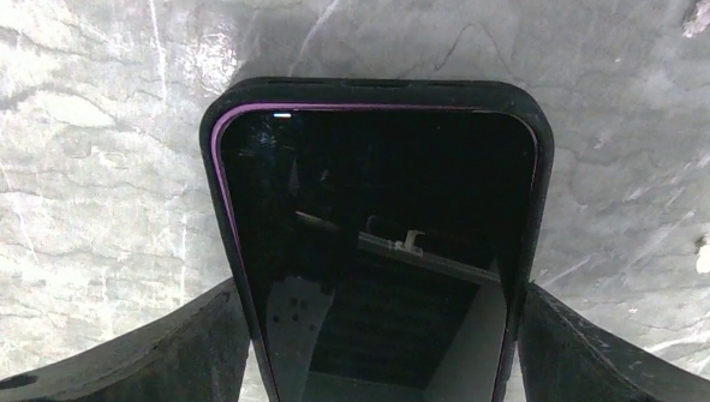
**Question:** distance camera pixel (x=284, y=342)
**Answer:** Approximately 148 mm.

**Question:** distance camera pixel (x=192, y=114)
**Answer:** Approximately 123 mm.

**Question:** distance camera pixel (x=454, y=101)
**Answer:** Approximately 105 mm.

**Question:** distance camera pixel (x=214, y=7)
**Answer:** Approximately 109 mm.

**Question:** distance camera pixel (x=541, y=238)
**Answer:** Approximately 134 mm.

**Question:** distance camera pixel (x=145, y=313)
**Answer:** Approximately 166 mm.

